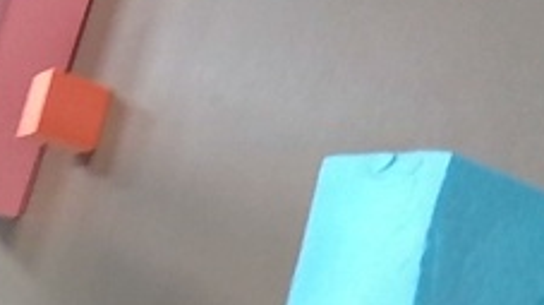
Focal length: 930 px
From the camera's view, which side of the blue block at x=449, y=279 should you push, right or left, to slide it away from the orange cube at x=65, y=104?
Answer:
left
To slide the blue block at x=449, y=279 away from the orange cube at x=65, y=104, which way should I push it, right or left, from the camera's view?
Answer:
right
